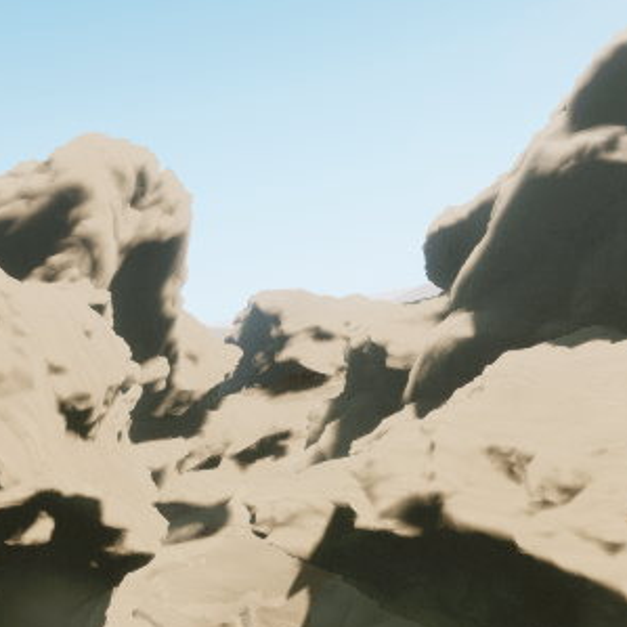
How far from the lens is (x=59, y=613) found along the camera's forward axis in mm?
41799

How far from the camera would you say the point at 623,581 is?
110 feet

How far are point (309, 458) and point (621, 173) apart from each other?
153 feet

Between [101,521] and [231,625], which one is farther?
[231,625]

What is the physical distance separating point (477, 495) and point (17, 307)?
36069mm

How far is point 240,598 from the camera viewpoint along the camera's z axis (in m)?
68.5

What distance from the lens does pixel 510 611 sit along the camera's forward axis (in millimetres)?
37438

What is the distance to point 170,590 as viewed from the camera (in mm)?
70932

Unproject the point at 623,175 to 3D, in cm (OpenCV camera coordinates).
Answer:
(2961, -1355, 6425)

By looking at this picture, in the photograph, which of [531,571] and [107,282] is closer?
[531,571]

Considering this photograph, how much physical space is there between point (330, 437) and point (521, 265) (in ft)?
97.6

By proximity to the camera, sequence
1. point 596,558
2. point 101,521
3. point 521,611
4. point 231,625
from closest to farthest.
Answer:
point 596,558 → point 521,611 → point 101,521 → point 231,625

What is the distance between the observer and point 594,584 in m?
34.2

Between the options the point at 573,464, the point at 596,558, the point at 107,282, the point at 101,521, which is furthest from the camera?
the point at 107,282

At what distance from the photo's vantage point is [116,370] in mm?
56120

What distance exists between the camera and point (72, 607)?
135 feet

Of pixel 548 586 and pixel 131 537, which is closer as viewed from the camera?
pixel 548 586

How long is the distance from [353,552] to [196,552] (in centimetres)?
3608

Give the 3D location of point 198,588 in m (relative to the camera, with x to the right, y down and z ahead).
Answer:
(-11.77, 27.09, 70.75)

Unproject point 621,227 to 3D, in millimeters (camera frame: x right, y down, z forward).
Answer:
(28865, -8414, 63673)

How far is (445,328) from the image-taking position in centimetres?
7050

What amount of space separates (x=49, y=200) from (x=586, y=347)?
2103 inches

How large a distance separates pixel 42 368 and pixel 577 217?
50.4 metres
